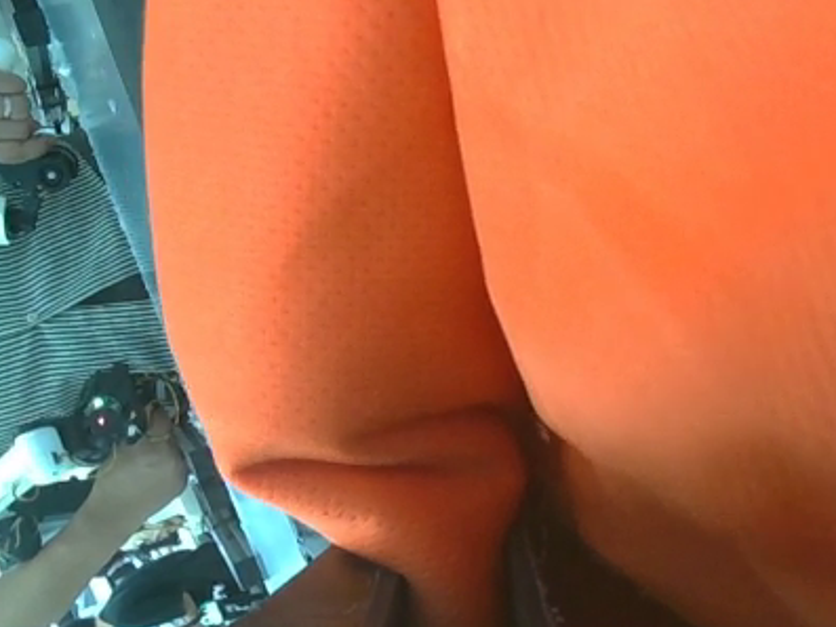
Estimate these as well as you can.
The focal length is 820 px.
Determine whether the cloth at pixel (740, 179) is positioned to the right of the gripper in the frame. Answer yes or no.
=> Yes
